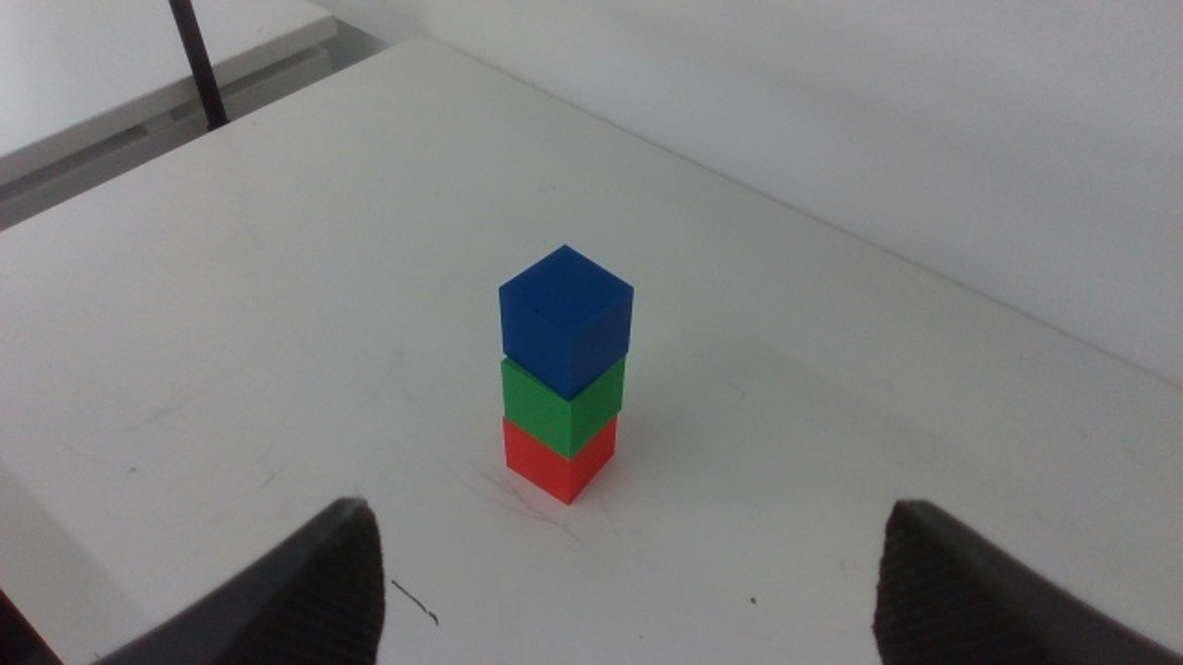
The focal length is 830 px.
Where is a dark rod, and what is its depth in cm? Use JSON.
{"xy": [215, 108], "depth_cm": 82.0}
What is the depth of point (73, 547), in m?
0.485
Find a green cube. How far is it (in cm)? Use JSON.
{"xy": [561, 422], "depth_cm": 45.4}
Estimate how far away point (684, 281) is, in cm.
65.6
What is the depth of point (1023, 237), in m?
0.618
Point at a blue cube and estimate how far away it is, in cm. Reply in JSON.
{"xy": [564, 302], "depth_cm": 41.3}
